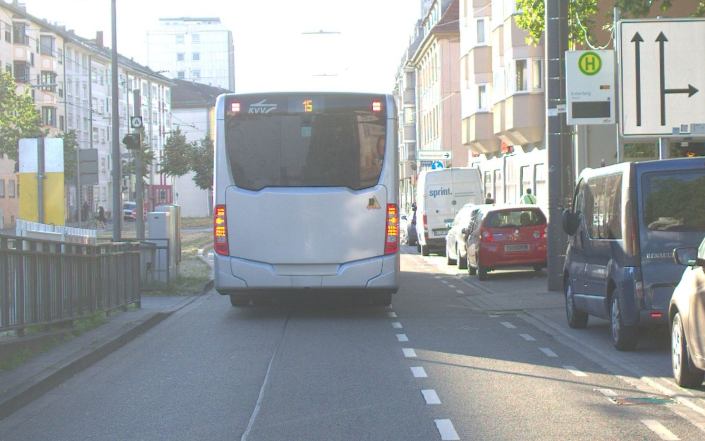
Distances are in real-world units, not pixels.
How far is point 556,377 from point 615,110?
8.95m

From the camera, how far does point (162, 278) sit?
91.3ft

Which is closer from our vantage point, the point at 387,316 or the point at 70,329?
the point at 70,329

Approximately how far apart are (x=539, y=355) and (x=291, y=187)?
5888 mm

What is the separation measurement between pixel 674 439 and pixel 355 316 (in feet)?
39.5

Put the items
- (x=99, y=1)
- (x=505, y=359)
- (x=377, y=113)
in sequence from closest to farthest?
(x=505, y=359) → (x=377, y=113) → (x=99, y=1)

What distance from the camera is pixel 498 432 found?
439 inches

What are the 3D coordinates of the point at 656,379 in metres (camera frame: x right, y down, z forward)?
(2.68, 1.39, 14.34)

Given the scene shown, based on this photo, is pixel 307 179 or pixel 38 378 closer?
pixel 38 378

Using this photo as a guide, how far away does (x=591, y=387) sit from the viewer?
13860 mm

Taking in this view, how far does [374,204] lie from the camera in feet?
70.8

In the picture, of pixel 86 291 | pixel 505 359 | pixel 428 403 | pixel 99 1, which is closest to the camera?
pixel 428 403

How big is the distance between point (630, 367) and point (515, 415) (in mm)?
3826

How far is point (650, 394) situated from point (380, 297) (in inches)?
442

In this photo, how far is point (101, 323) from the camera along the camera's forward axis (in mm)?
18366

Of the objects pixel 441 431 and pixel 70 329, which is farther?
pixel 70 329

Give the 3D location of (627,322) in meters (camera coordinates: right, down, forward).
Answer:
(2.83, 1.04, 16.78)

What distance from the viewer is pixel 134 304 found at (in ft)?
72.0

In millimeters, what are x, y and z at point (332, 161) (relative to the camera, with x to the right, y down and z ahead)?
(-264, -779, 21597)

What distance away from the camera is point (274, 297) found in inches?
958

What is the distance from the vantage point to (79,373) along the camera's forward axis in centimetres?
1440

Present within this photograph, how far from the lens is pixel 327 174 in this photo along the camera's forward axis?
850 inches

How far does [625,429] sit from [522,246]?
822 inches
